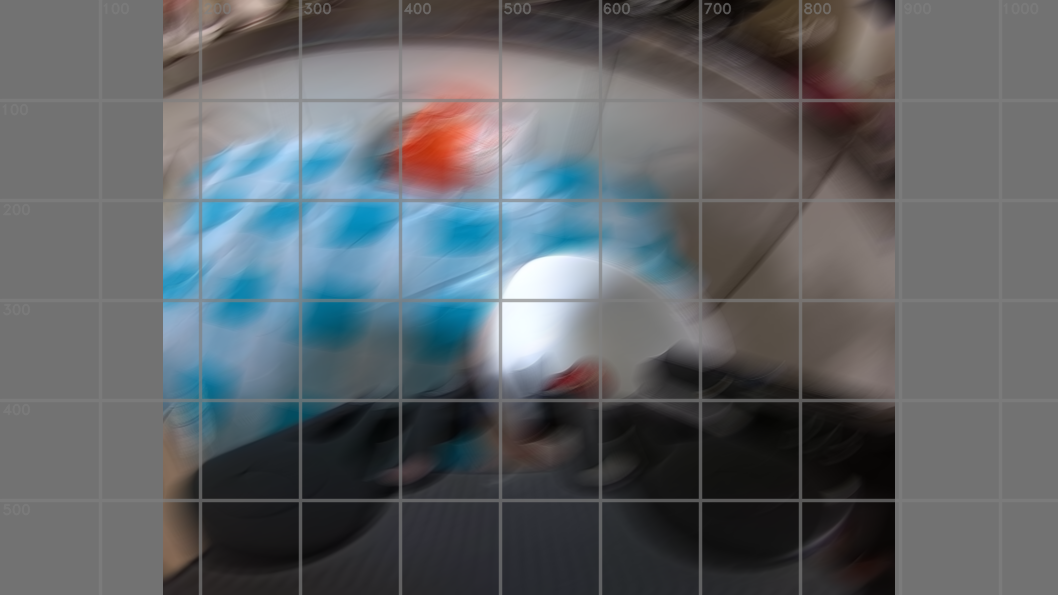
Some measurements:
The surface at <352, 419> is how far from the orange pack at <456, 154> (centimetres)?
Roughly 25.2 centimetres in a straight line.
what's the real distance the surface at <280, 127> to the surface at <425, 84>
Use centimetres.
approx 21.3 centimetres
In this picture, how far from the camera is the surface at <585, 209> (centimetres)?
The surface at <585, 209> sits about 34.1 centimetres away.
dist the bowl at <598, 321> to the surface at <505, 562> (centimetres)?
Close to 16.1 centimetres.
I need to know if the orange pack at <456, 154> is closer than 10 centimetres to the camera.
no
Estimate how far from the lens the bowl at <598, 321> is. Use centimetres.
18.9 centimetres, roughly.
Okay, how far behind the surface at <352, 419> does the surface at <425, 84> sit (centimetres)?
22.9 centimetres farther.
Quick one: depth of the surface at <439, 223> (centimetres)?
About 29.1 centimetres.
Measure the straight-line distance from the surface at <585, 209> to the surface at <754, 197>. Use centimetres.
About 29.1 centimetres apart.
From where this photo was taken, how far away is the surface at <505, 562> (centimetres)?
About 3.7 centimetres from the camera.
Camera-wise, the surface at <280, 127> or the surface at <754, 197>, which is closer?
The surface at <280, 127>, it seems.
